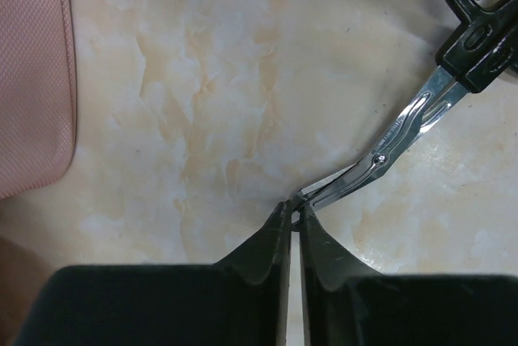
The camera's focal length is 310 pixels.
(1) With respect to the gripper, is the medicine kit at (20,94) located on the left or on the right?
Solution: left
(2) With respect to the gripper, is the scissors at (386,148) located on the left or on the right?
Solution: right
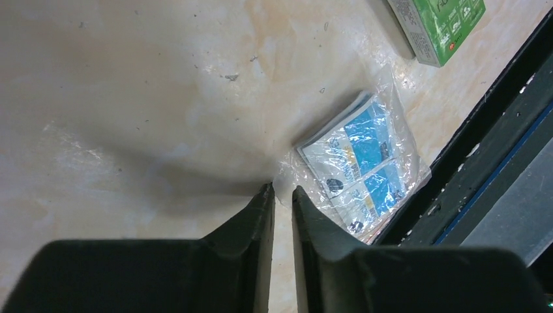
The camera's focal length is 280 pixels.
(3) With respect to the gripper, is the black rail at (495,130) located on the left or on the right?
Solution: right
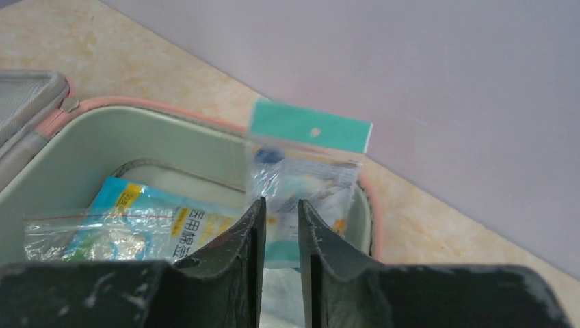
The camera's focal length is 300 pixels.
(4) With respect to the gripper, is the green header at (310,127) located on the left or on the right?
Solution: right
